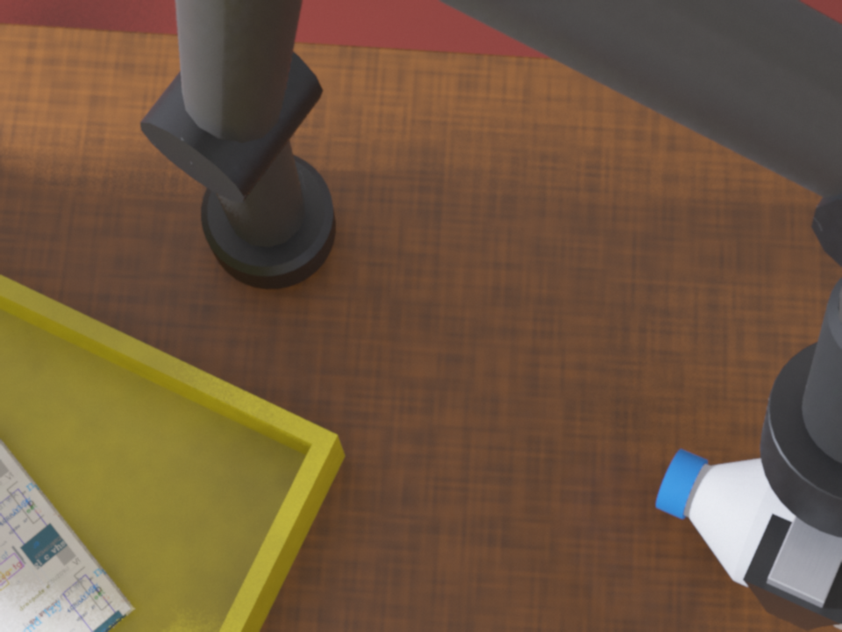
**Question:** Work out which of the spot at pixel <823, 86> and the spot at pixel <566, 85> is closer to the camera.
**Answer:** the spot at pixel <823, 86>

**Question:** I'm checking: the spot at pixel <731, 523> further than 300 mm from the camera?
**Answer:** yep

**Question:** Find the distance between the spot at pixel <566, 85> and the spot at pixel <666, 40>. A rough figure will do.
**Answer:** about 420 mm

